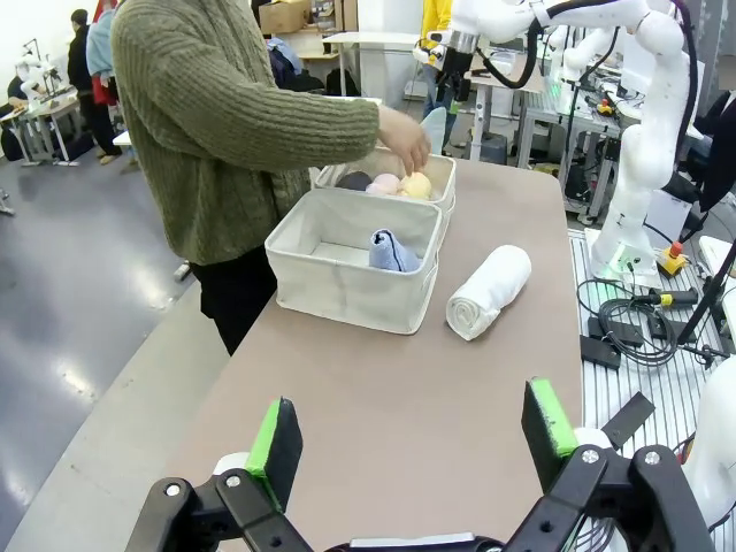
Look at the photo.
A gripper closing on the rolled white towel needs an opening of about 0.083 m.
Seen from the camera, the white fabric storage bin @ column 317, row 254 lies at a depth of 0.891 m.
